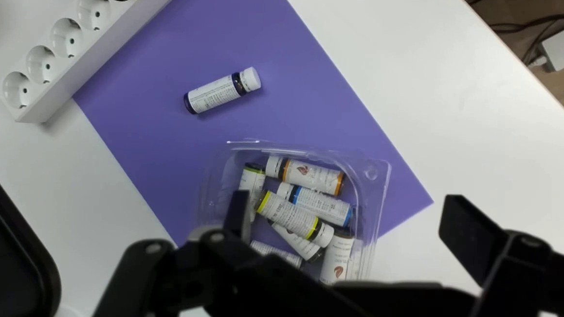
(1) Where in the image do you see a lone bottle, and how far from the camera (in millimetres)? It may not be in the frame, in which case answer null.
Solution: [213, 94], 355 mm
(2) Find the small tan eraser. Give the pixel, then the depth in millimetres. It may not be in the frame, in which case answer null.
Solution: null
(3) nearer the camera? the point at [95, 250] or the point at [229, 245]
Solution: The point at [229, 245]
